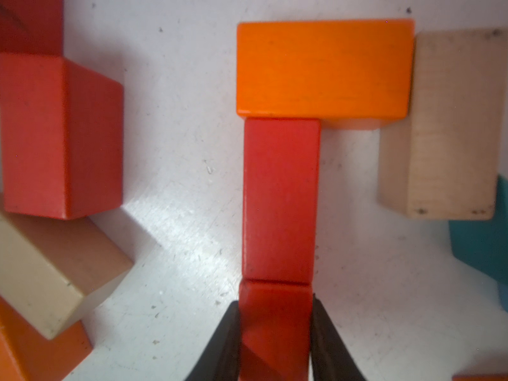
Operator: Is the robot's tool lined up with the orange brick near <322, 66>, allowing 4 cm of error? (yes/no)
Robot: No.
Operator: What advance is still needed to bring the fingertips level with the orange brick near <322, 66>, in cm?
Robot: 2.1 cm forward.
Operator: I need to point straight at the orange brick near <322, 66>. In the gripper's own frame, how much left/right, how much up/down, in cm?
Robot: Shift 1.4 cm to the right and 9.0 cm up.
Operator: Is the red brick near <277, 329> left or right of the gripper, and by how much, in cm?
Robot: Close to 0.1 cm to the left.
